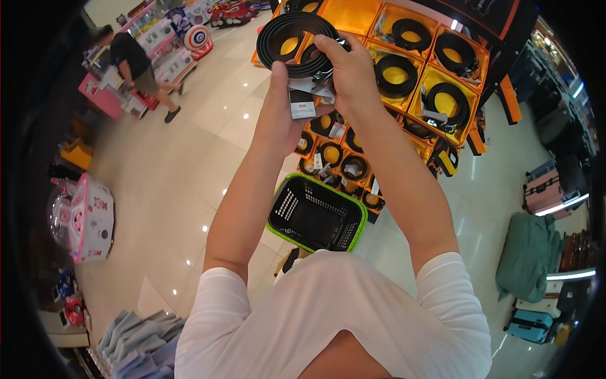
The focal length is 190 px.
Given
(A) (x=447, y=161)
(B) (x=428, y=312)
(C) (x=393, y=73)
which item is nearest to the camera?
(B) (x=428, y=312)

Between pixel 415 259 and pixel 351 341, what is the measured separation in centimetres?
15.9

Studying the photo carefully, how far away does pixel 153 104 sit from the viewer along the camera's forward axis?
1.918 m

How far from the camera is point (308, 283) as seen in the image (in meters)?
0.320

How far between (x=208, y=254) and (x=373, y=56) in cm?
56.9

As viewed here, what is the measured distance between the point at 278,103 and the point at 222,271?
25.4 centimetres

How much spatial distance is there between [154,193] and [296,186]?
2.048 m

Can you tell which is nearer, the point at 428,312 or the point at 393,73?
the point at 428,312

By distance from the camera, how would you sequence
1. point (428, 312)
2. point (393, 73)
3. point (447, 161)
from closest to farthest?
point (428, 312) → point (393, 73) → point (447, 161)

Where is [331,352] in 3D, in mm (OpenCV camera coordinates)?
(25, 181, 172)

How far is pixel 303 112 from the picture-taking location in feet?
0.882

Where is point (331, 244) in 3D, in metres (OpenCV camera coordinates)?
(0.155, 0.333, 1.354)

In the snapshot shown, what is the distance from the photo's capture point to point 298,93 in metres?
0.270

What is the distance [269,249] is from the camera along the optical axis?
1.435 meters

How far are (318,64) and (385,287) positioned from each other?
35.8 cm

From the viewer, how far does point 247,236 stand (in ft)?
0.956

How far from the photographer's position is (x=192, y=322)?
0.603ft

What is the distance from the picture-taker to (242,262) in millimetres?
312

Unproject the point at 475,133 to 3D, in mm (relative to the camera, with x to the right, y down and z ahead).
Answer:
(681, -267, 542)

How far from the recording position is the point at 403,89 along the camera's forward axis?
0.349 metres

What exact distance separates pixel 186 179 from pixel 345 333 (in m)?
2.050
